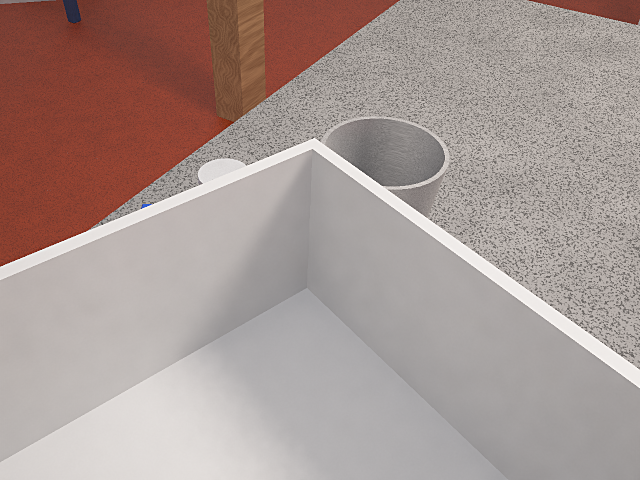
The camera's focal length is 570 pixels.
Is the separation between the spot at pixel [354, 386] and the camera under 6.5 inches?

No

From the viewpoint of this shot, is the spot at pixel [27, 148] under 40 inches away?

No

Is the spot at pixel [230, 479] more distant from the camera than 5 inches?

Yes

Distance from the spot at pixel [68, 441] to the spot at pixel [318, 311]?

Around 6.6 inches

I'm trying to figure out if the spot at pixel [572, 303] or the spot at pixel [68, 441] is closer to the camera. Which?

The spot at pixel [68, 441]

